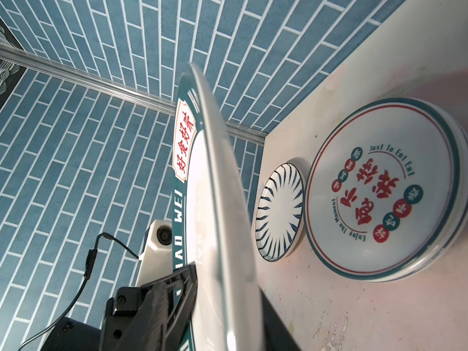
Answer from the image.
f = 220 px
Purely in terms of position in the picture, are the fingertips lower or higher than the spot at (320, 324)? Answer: The fingertips are higher in the picture.
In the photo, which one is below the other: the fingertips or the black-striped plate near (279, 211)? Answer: In the photo, the fingertips are below the black-striped plate near (279, 211).
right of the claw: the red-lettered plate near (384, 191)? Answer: Yes.
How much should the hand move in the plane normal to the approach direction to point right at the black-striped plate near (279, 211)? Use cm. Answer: It's 18.3 centimetres to the right and 22.5 centimetres down in the gripper's frame.
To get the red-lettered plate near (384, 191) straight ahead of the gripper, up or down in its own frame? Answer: In the gripper's frame, the vertical direction toward the red-lettered plate near (384, 191) is down.
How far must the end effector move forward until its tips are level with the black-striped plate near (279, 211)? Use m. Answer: About 0.341 metres.
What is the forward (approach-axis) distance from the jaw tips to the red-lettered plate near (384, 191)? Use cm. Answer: 14.8 centimetres or so.
